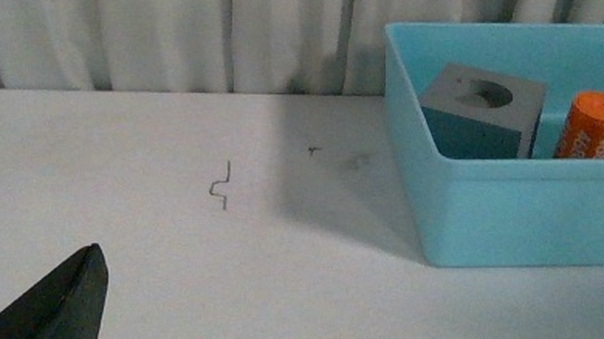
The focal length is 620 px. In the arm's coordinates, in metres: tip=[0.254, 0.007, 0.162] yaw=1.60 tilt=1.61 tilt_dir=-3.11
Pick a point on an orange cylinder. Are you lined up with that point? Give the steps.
Orange cylinder: at (597, 121)
Spot straight below the gripper: below the picture
Gap right in the picture ≈ 0.227 m
Gap up in the picture ≈ 0.326 m
Picture right, in the arm's axes = (cos(yaw), sin(yaw)) = (cos(1.60), sin(1.60)) = (-0.029, 1.000)
Picture up, in the arm's axes = (-sin(yaw), cos(yaw)) = (-1.000, -0.029)
Move = gap right × picture right + gap up × picture up = 0.227 × (-0.029, 1.000) + 0.326 × (-1.000, -0.029) = (-0.333, 0.218) m
New position = tip + move = (0.254, 0.007) + (-0.333, 0.218) = (-0.079, 0.225) m
Distance to move = √((-0.333)² + 0.218²) = 0.398 m
Lined up (within 0.02 m)? 0.398 ≥ 0.02, so no
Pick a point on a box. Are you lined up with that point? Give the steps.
Box: at (542, 209)
Spot straight below the gripper: below the picture
Gap right in the picture ≈ 0.175 m
Gap up in the picture ≈ 0.271 m
Picture right, in the arm's axes = (cos(yaw), sin(yaw)) = (cos(1.60), sin(1.60)) = (-0.029, 1.000)
Picture up, in the arm's axes = (-sin(yaw), cos(yaw)) = (-1.000, -0.029)
Move = gap right × picture right + gap up × picture up = 0.175 × (-0.029, 1.000) + 0.271 × (-1.000, -0.029) = (-0.276, 0.167) m
New position = tip + move = (0.254, 0.007) + (-0.276, 0.167) = (-0.022, 0.174) m
Distance to move = √((-0.276)² + 0.167²) = 0.323 m
Lined up (within 0.02 m)? 0.323 ≥ 0.02, so no
